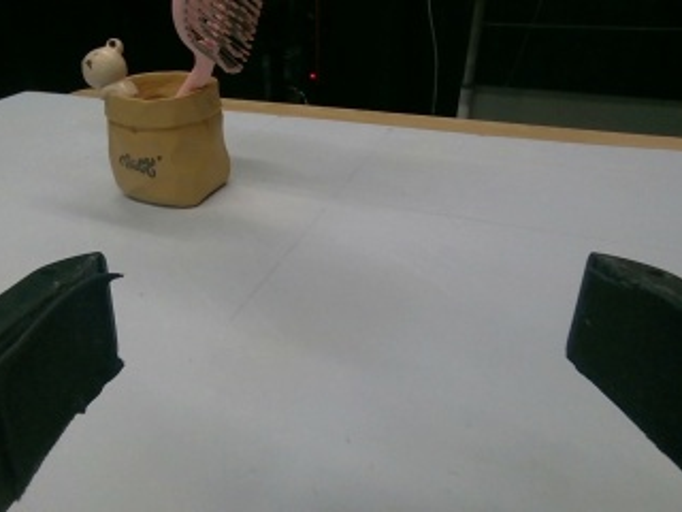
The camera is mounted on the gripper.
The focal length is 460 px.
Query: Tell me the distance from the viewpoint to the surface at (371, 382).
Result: 19.4 centimeters
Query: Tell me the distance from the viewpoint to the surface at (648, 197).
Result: 32.2 centimeters
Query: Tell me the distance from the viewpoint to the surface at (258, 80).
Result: 162.6 centimeters
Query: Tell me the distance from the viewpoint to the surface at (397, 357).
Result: 20.6 centimeters
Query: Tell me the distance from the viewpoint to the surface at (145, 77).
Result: 32.3 centimeters
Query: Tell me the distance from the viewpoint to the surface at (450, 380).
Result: 19.5 centimeters
